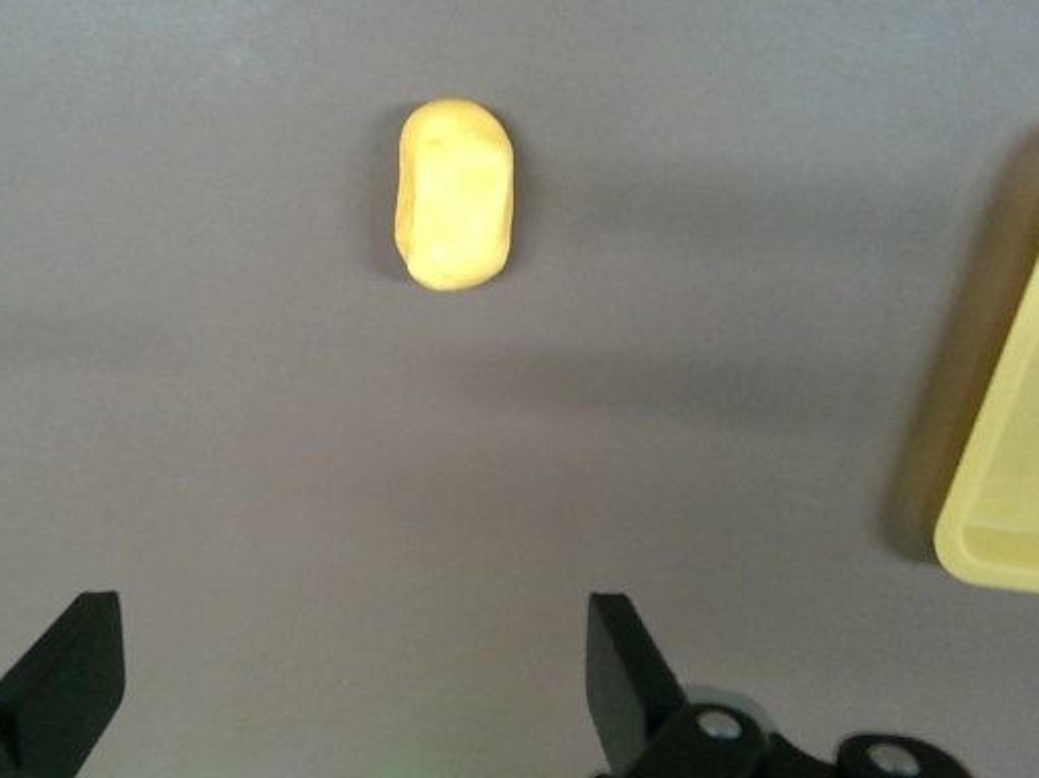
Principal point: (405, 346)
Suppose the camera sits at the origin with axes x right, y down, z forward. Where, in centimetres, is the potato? (2.3, -7.0, 36.2)
